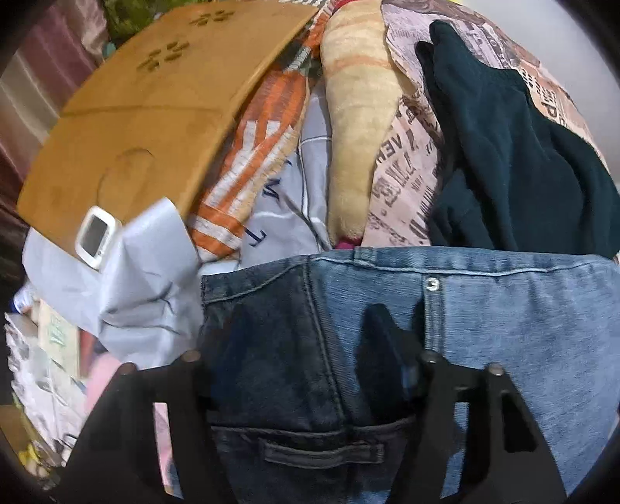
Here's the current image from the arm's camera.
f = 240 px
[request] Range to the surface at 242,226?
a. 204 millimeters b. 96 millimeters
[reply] a
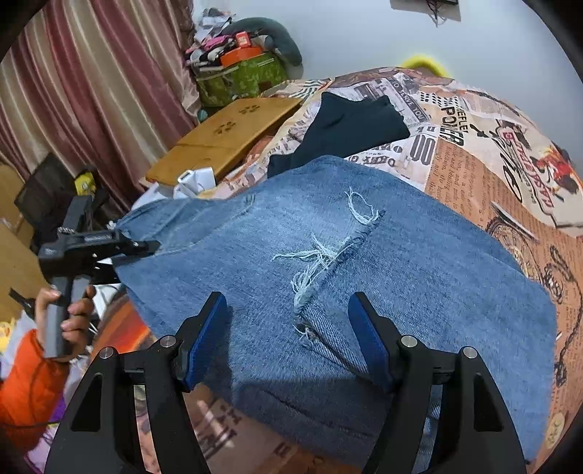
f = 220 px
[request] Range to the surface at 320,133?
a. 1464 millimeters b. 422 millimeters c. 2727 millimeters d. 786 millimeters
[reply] b
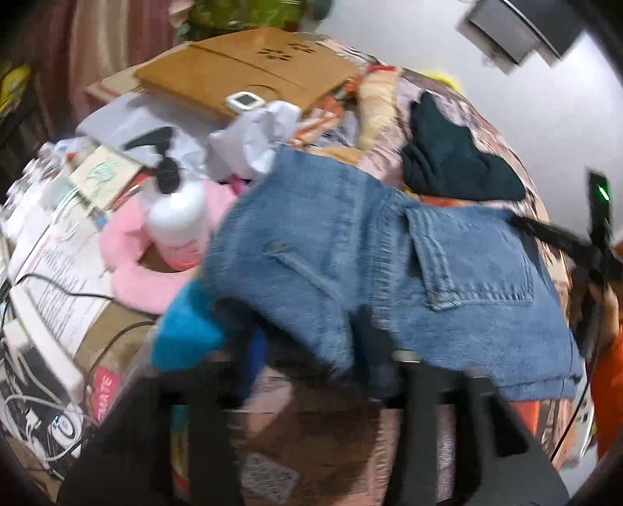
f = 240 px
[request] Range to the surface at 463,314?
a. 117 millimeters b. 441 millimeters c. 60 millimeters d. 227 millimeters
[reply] a
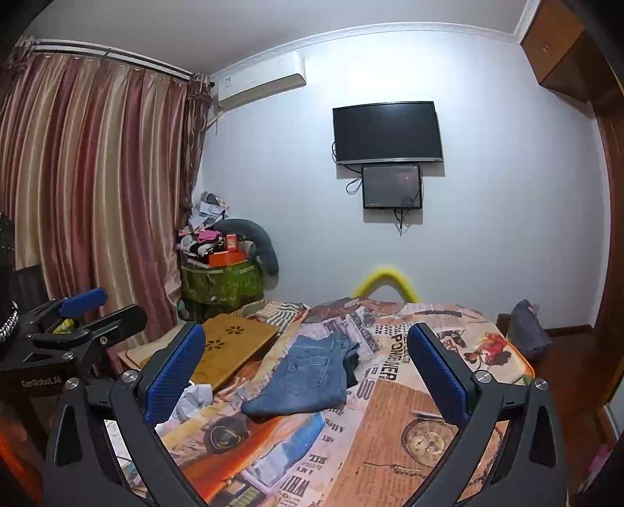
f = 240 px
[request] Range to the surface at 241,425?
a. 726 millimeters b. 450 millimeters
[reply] b
